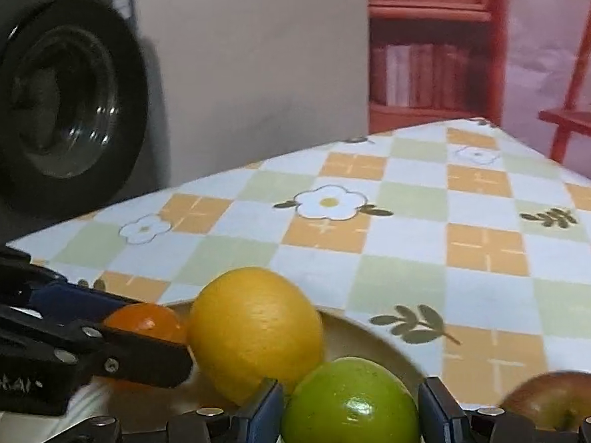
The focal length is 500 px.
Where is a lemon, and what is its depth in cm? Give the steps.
Pixel: (253, 326)
Edge pixels: (205, 374), (303, 293)
Apparent span = sqrt((303 - 205)^2 + (374 - 293)^2) = 127 px
Actual span: about 5.5 cm
Depth = focal length * actual span / apparent span = 500 * 5.5 / 127 = 21.7 cm
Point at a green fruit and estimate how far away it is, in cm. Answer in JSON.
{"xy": [349, 425], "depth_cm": 13.1}
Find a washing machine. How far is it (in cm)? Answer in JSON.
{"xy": [20, 34], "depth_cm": 71.6}
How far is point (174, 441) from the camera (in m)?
0.088
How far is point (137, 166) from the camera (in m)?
1.226
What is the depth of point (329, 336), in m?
0.241
